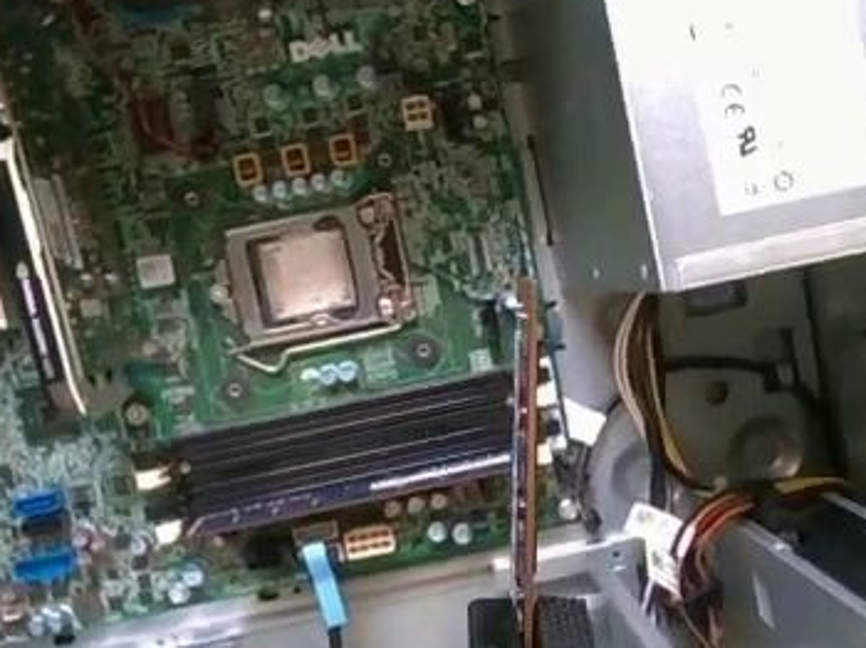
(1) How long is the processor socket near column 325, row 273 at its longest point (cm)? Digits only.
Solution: 7.1
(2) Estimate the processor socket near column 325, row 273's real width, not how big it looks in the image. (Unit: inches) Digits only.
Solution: 1.9
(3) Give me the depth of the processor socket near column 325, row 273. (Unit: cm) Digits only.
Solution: 37.5
